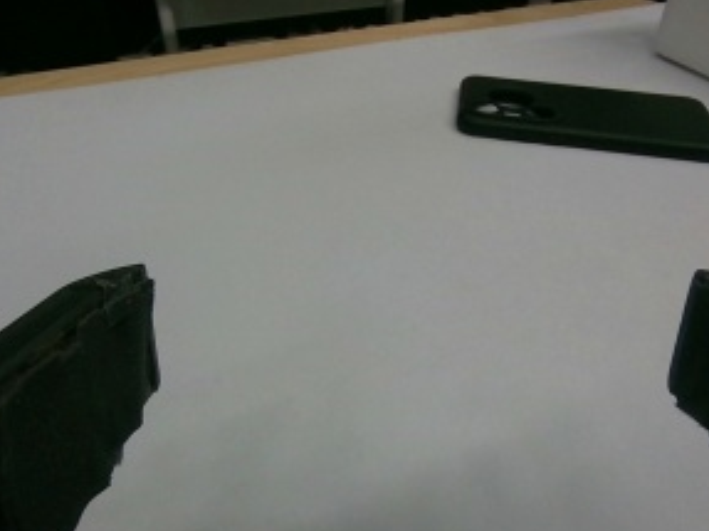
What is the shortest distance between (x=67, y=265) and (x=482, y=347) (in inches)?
7.10

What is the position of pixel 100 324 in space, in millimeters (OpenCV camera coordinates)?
(-35, 8, 74)

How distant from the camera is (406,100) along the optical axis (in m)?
0.372

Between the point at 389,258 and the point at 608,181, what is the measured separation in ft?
0.474

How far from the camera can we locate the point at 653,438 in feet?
0.579

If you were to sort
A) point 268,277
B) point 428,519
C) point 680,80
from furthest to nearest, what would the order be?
point 680,80
point 268,277
point 428,519

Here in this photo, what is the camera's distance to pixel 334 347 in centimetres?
20.5

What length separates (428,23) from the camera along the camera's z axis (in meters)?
0.560

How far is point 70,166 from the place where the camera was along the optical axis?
29.8 cm

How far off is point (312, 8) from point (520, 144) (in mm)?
1622

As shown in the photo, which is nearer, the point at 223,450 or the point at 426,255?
the point at 223,450

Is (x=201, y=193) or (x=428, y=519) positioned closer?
(x=428, y=519)

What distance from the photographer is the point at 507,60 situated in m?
0.432

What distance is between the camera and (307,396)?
0.187m

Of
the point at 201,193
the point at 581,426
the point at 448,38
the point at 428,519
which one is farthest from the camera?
the point at 448,38

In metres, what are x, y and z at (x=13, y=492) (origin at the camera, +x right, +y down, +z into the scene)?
(-0.037, 0.025, 0.058)

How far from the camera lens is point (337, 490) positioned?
0.162 m

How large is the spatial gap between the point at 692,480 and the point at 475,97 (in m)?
0.260

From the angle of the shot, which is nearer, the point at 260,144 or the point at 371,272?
the point at 371,272

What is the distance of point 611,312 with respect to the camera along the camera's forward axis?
0.724ft

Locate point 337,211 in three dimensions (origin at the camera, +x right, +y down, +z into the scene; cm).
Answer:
(-0.9, -2.7, 27.1)

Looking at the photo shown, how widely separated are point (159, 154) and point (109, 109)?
0.074 m

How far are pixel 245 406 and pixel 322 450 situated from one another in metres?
0.032
